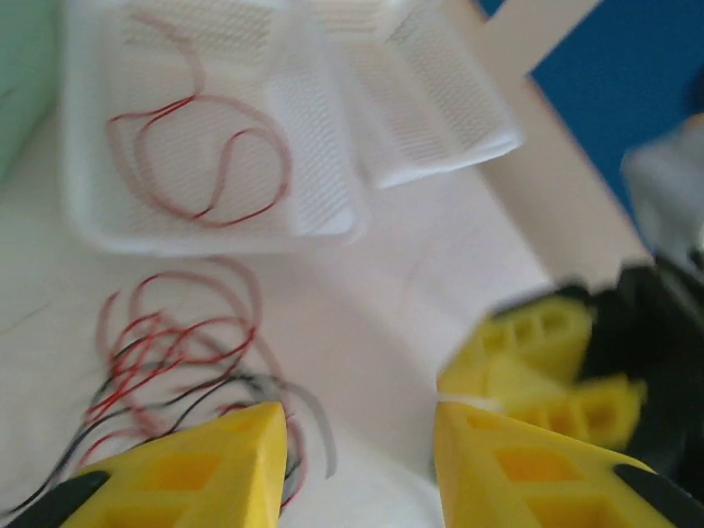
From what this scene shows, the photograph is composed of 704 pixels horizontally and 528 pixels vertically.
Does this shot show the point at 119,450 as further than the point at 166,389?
No

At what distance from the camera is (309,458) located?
42.8 cm

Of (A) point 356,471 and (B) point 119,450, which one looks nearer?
(B) point 119,450

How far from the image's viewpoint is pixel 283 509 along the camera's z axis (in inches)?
15.70

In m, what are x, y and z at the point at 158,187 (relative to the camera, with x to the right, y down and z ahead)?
(-0.211, -0.082, 0.468)

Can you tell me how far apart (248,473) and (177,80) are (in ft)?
1.884

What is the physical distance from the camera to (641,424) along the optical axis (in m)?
0.130

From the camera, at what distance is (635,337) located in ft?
0.532

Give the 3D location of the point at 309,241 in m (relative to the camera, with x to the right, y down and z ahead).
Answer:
(-0.040, -0.021, 0.408)

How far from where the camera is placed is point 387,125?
2.201 feet

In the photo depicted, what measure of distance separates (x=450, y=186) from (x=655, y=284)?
21.13 inches

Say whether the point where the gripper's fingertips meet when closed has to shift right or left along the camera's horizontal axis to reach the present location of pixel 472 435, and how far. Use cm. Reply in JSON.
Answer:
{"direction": "right", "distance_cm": 1.9}

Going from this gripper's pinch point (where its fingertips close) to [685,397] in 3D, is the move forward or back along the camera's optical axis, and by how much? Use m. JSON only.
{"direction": "forward", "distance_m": 0.037}

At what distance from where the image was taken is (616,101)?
0.600 m

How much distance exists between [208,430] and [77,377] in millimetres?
371

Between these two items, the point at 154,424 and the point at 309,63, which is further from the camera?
the point at 309,63

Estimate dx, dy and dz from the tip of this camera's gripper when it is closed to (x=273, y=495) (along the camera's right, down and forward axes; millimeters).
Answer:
(-17, 11, -9)

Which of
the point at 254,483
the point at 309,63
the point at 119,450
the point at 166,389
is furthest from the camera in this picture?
the point at 309,63

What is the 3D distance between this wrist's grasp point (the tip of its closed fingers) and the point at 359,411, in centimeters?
39.7

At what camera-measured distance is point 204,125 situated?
1.725 ft

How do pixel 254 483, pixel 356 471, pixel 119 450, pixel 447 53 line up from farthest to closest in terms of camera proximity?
1. pixel 447 53
2. pixel 356 471
3. pixel 119 450
4. pixel 254 483

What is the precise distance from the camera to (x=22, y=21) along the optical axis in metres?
0.351

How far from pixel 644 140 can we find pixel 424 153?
303mm

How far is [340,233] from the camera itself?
0.429m

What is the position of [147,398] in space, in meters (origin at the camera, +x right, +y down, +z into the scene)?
(-0.185, 0.123, 0.389)

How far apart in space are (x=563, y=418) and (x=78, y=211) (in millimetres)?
349
